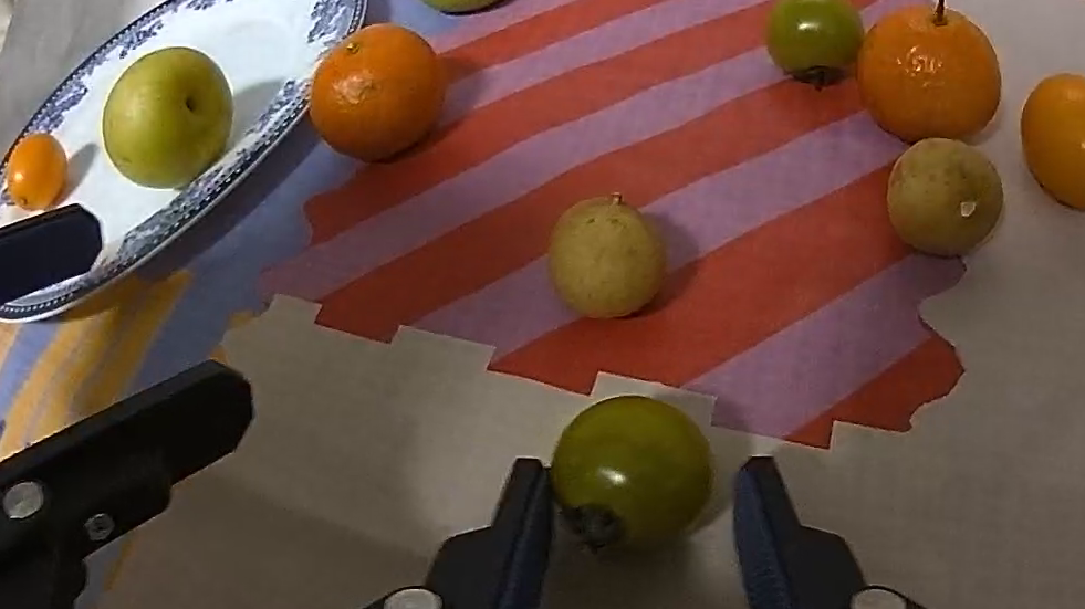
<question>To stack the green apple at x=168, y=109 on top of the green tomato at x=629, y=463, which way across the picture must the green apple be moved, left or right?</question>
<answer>right</answer>
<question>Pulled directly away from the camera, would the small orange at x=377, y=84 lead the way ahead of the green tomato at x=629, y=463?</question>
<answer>yes</answer>
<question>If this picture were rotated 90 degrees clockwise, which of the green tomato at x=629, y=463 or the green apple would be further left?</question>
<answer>the green tomato</answer>
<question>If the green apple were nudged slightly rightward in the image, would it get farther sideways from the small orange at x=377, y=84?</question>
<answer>no</answer>
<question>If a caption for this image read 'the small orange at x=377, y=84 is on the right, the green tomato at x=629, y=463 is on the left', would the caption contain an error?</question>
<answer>yes</answer>
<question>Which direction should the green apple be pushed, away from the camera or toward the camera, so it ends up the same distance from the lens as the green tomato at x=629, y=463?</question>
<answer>toward the camera</answer>
